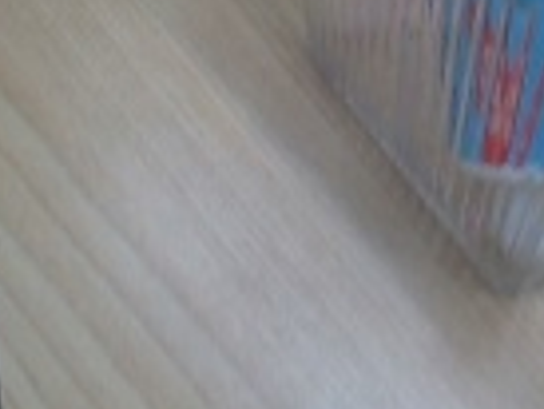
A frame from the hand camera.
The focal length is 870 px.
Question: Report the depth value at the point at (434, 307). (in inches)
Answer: 8.2 in

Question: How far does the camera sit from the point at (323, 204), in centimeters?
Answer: 22.6 cm

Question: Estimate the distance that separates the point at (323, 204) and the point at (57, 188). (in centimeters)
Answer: 7.0 cm

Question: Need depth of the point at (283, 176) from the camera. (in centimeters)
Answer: 23.1 cm

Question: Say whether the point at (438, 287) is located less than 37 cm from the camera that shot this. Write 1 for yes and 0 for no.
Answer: 1

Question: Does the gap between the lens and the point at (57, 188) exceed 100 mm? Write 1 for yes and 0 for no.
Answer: 1

